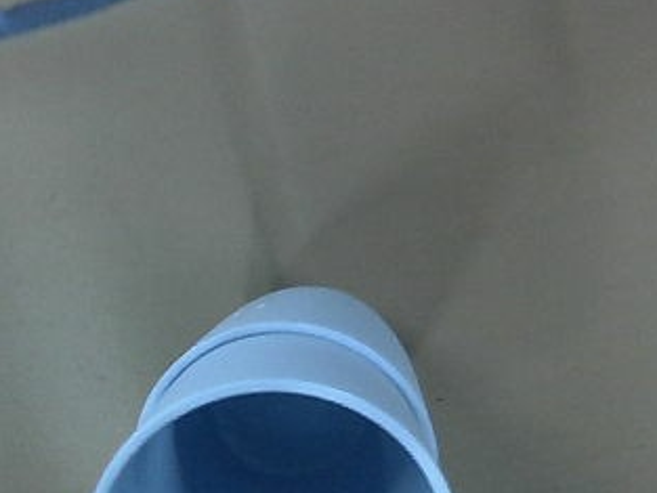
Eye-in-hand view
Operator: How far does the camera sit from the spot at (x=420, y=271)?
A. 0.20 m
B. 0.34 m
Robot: B
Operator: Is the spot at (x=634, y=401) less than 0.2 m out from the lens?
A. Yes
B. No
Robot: B
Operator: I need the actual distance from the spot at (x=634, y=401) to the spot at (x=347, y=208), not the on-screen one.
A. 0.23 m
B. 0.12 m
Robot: B
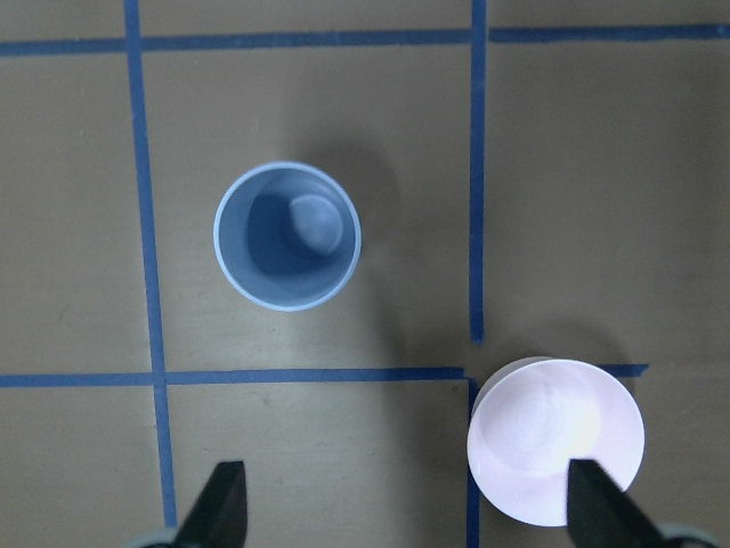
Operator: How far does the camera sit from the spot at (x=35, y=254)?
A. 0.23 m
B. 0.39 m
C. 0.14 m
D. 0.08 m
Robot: B
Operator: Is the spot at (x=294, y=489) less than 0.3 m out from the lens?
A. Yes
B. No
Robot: B
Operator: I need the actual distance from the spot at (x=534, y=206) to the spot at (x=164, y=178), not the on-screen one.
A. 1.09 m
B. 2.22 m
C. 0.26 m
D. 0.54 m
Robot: C
